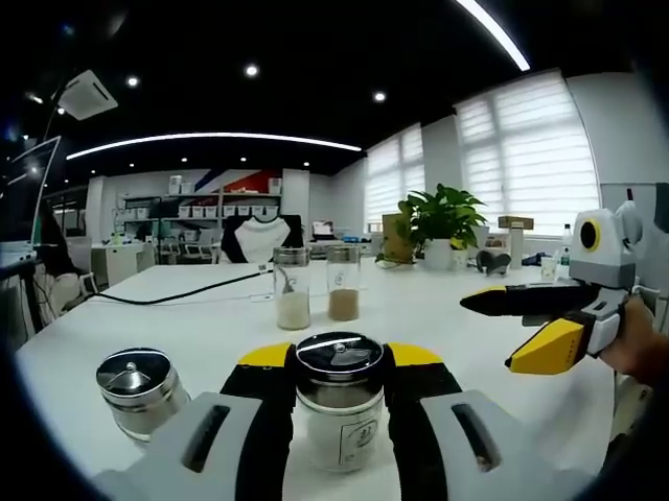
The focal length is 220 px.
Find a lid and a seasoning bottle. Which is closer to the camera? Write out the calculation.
Lid: pixel (330, 357), depth ≈ 9.4 cm
Seasoning bottle: pixel (291, 261), depth ≈ 30.2 cm
Depths: 9.4 < 30.2
Closer to the camera: lid
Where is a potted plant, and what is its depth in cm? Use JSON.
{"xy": [442, 216], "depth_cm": 80.2}
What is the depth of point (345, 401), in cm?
8.0
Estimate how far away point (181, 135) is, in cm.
261.1
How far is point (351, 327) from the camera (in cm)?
33.0
